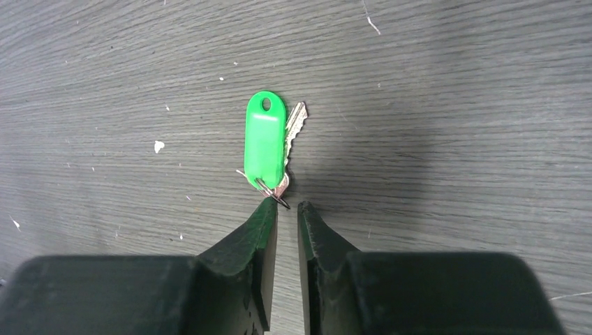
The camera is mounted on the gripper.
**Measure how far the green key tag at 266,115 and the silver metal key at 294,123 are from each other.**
I'd say 1.4 centimetres.

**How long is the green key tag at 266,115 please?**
Best guess, 4.3 centimetres.

